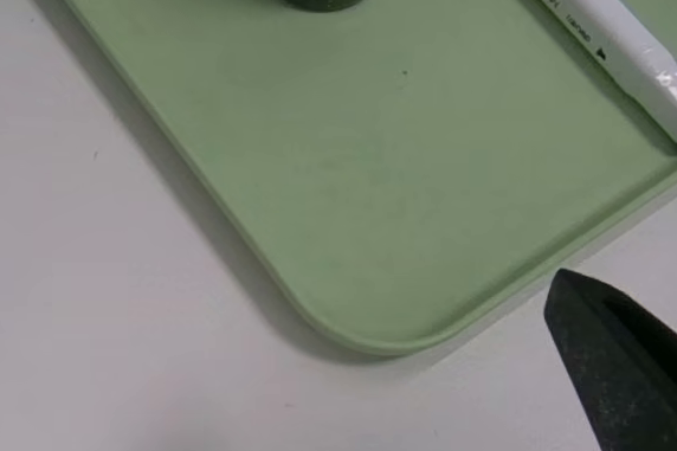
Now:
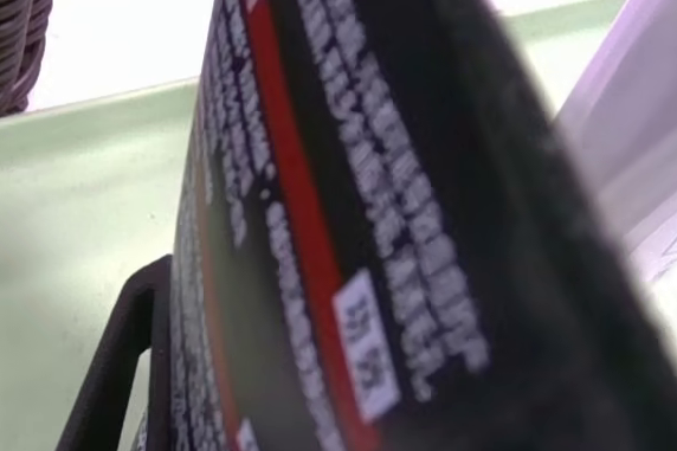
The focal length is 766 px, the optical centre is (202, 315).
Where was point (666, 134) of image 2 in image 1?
out of view
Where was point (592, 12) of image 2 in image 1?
out of view
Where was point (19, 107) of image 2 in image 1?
out of view
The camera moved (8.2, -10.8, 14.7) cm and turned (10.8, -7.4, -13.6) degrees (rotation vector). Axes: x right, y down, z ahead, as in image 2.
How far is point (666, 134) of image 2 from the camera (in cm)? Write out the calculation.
In image 1: out of view, so can't triangulate
Depth by eye ≈ 13.1 cm
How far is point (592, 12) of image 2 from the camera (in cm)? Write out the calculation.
In image 1: out of view, so can't triangulate
Depth by eye ≈ 22.8 cm
